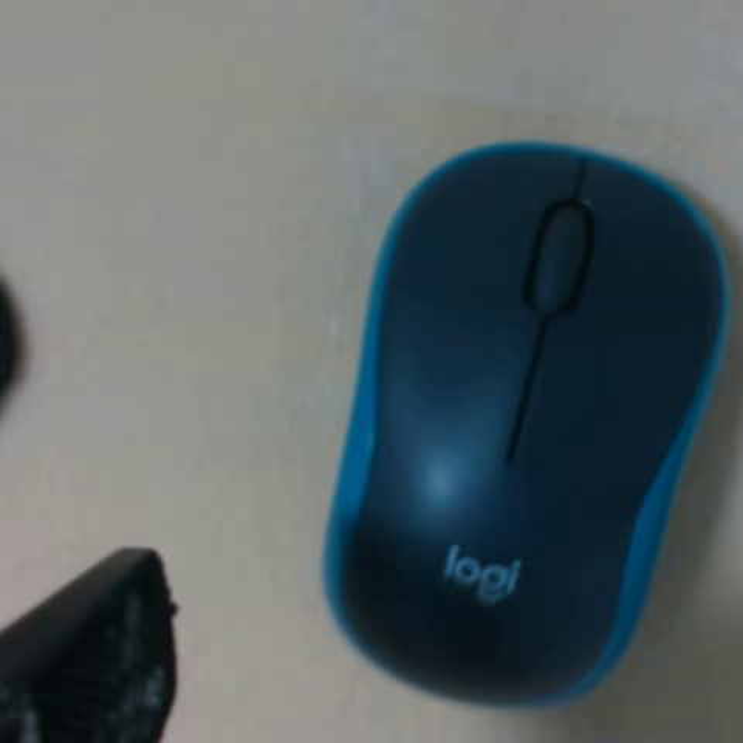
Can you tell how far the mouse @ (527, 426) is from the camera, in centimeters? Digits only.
14.8
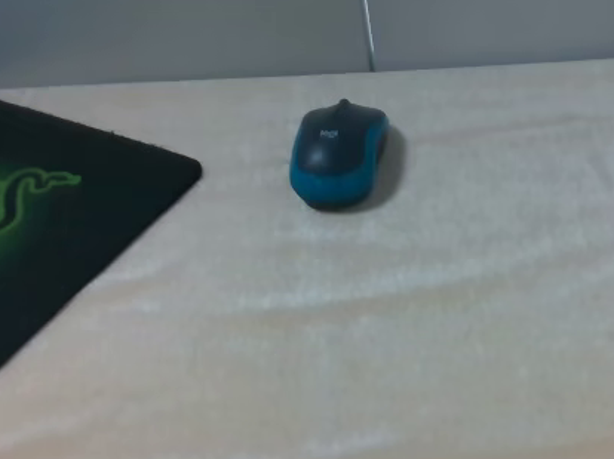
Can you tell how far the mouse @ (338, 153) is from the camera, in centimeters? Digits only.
54.7
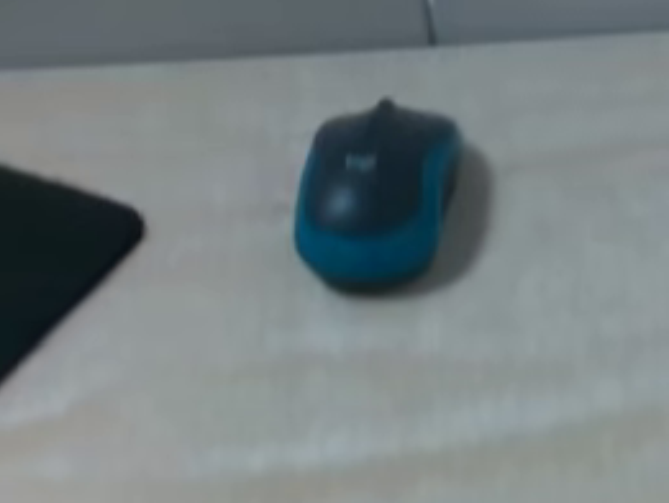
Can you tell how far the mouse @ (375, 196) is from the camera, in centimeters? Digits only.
55.0
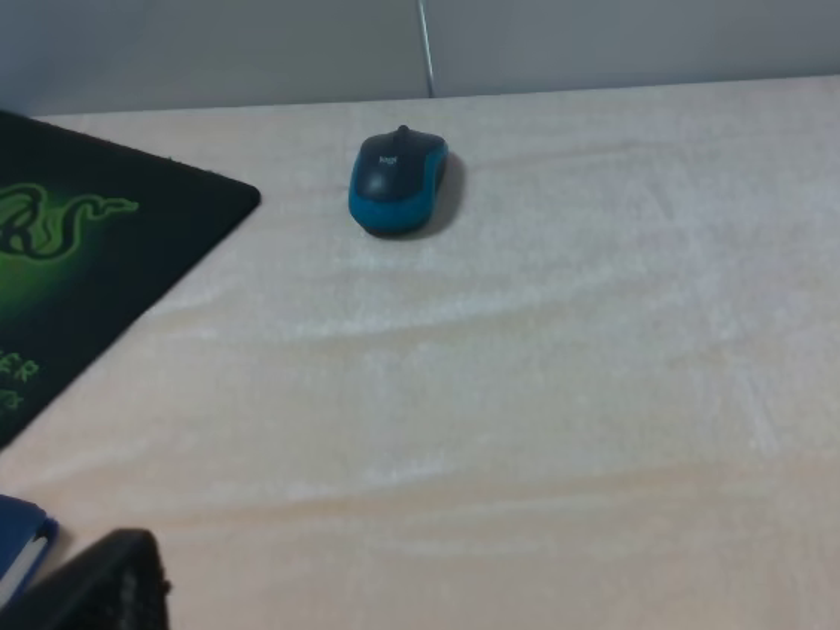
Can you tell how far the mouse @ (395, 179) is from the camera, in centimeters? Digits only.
54.7
